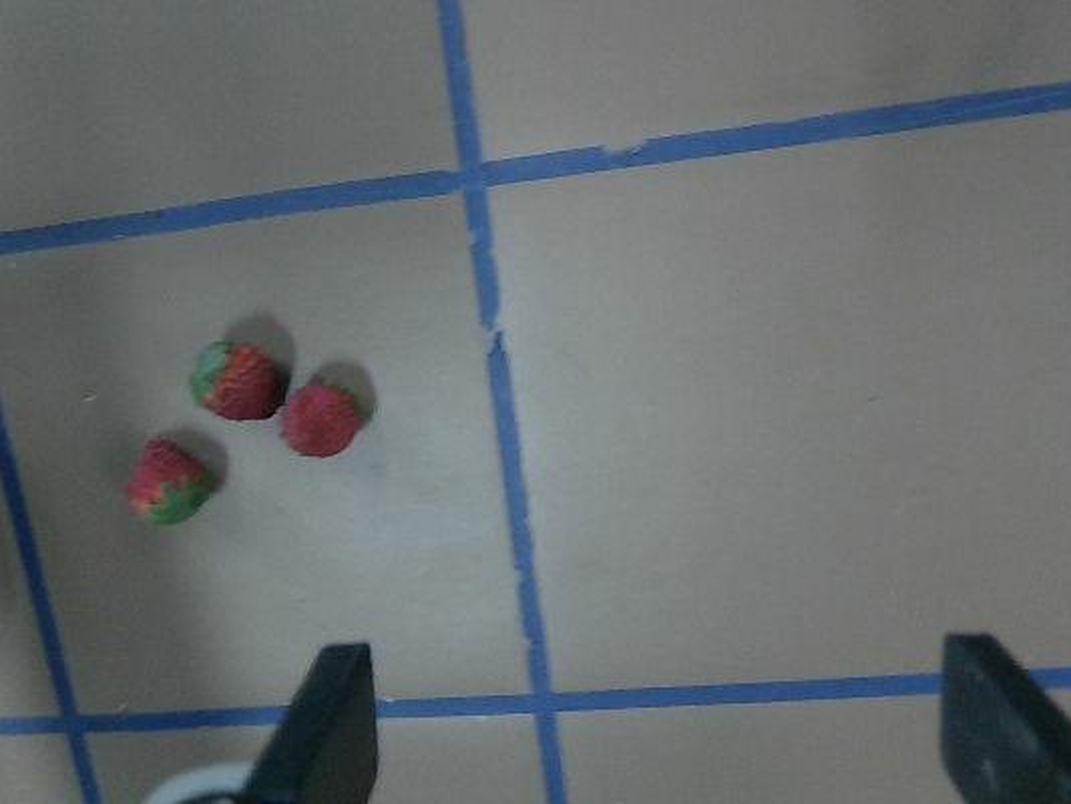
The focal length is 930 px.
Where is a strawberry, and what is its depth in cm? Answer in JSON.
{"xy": [169, 487], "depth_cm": 39.4}
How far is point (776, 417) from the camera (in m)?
0.38
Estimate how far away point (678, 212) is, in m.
0.37
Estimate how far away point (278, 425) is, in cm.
41.0
